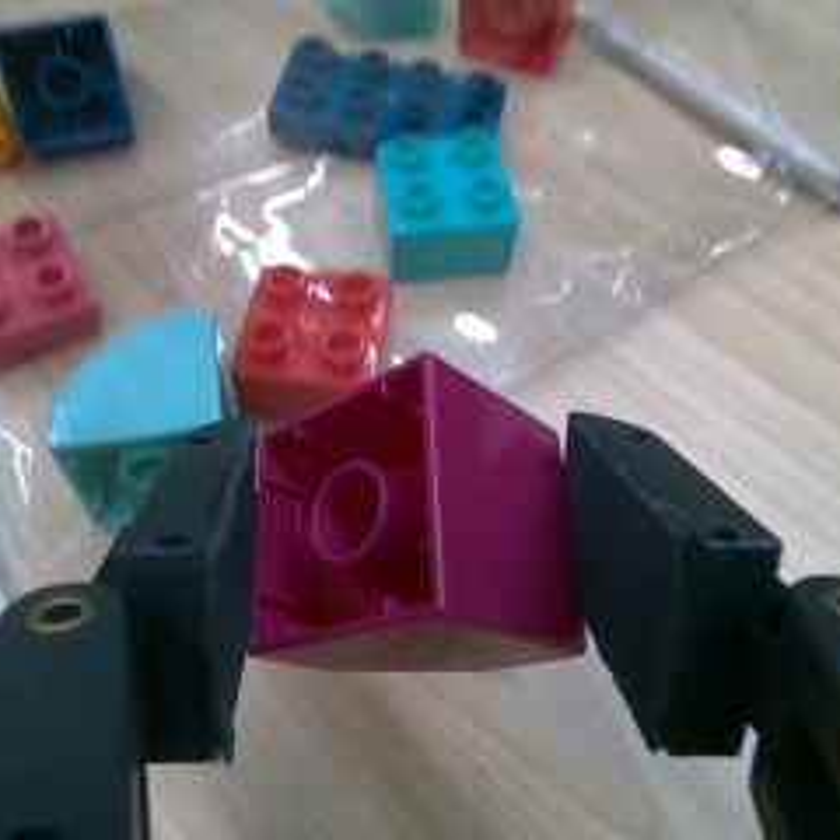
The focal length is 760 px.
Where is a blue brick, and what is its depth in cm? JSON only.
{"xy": [54, 57], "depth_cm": 20.5}
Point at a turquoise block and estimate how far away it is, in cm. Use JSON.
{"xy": [141, 393], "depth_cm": 14.1}
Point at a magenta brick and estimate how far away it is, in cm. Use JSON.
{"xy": [22, 292], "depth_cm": 17.9}
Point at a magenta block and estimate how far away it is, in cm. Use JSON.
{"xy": [463, 519], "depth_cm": 8.7}
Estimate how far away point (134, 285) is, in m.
0.197
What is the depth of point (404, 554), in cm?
9.7
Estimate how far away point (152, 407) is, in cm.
14.0
